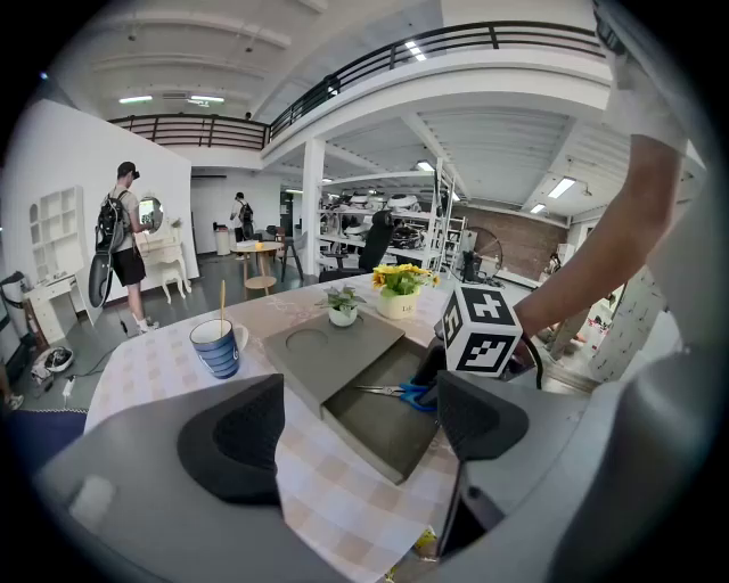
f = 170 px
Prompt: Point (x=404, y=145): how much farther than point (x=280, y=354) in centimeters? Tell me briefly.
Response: Along the depth axis, point (x=404, y=145) lies beyond point (x=280, y=354) by 242.1cm.

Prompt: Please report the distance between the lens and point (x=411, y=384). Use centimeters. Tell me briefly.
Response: Point (x=411, y=384) is at a depth of 28.2cm.

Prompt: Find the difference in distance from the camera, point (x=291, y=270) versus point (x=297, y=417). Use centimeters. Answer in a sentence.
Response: Subtracting the depth of point (x=297, y=417) from that of point (x=291, y=270) gives 313.8cm.

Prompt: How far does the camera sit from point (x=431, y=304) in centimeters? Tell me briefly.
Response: The photo places point (x=431, y=304) at a depth of 63.8cm.

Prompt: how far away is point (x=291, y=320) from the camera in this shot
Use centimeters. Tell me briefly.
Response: Measured from the camera, point (x=291, y=320) is 46.5cm away.

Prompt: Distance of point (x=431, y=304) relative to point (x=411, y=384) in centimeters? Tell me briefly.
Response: Between point (x=411, y=384) and point (x=431, y=304), the distance is 41.3cm.

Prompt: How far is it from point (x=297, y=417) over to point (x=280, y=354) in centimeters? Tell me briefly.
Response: Measured point to point, point (x=297, y=417) and point (x=280, y=354) are 10.8cm apart.

